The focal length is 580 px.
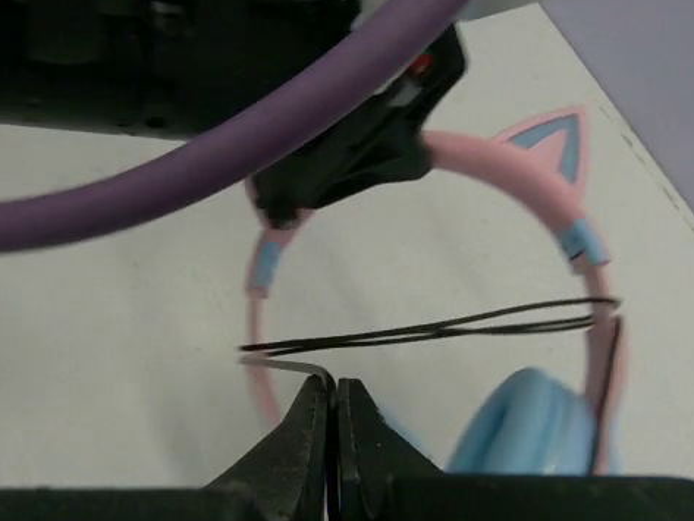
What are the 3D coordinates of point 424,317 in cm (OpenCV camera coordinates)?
(6.7, 5.0, 50.2)

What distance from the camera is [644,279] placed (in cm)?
57.7

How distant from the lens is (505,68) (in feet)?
2.13

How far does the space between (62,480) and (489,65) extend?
1.876 ft

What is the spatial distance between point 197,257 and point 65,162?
138 millimetres

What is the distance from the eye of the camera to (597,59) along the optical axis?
0.67 meters

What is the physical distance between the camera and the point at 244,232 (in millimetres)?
495

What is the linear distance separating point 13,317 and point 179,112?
0.34 m

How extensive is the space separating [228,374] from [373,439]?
0.36 metres

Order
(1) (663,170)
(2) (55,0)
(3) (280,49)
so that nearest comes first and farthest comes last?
1. (2) (55,0)
2. (3) (280,49)
3. (1) (663,170)

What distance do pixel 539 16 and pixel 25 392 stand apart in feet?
2.19

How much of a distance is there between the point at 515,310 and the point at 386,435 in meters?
0.45

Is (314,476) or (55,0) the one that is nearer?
(314,476)

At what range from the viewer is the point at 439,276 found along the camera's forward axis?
52.3 centimetres

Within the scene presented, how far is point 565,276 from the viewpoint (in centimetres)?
55.5

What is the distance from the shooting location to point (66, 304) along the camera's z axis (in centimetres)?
43.5

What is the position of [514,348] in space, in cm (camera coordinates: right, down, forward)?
(14.8, 7.8, 51.1)

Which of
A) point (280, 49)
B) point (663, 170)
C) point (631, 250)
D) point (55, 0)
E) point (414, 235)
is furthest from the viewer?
point (663, 170)

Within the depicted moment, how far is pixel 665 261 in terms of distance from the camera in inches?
23.35

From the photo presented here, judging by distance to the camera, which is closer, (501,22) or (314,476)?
(314,476)

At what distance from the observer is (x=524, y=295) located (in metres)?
0.54

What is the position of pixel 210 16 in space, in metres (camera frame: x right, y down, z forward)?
(-0.037, -0.065, 0.157)
